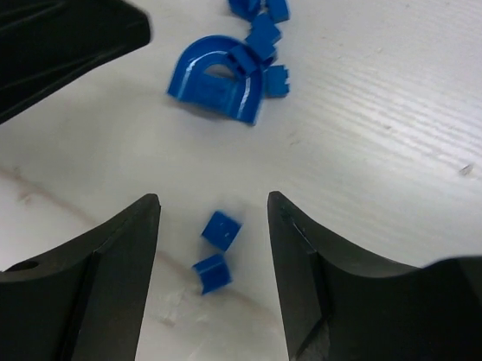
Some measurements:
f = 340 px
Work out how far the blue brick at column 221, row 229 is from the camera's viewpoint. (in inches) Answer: 7 inches, roughly.
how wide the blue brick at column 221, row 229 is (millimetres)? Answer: Around 16 millimetres across.
